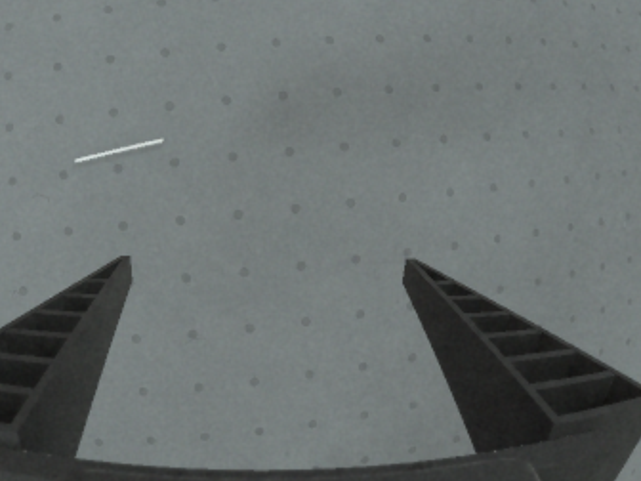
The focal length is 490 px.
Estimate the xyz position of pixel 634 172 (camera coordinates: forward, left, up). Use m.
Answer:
(0.308, -0.231, 0.043)

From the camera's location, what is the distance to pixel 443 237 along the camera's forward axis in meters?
0.274

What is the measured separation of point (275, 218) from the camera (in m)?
0.253

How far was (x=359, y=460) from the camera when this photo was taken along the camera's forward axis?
271 mm

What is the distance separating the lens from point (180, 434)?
24.8 centimetres

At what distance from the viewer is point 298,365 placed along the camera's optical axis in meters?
0.260

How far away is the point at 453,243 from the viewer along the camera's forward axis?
276mm

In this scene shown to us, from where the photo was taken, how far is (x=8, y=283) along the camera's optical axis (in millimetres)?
223

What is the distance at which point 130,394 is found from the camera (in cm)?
24.1

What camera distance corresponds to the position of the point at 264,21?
0.808 feet
